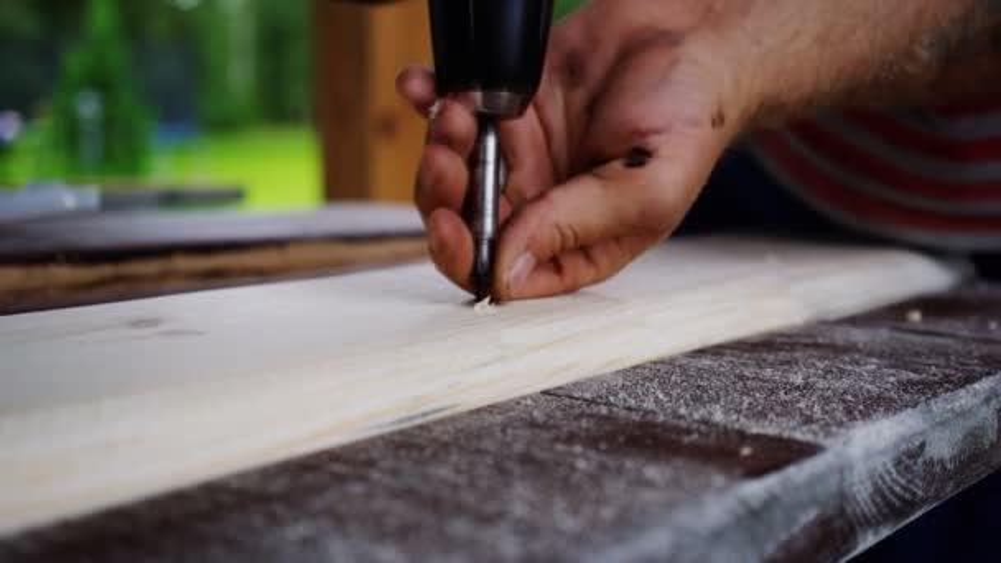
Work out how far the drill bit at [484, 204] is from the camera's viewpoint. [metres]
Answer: Depth: 0.482 metres.
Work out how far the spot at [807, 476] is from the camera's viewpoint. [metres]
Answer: Depth: 0.358 metres.
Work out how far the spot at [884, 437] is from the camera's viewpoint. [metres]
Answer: Depth: 0.387 metres.
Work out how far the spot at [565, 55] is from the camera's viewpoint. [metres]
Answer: Depth: 0.565 metres.
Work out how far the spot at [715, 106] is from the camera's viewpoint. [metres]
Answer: Depth: 0.510 metres.
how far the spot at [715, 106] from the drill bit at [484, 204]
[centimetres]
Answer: Approximately 9.1 centimetres.
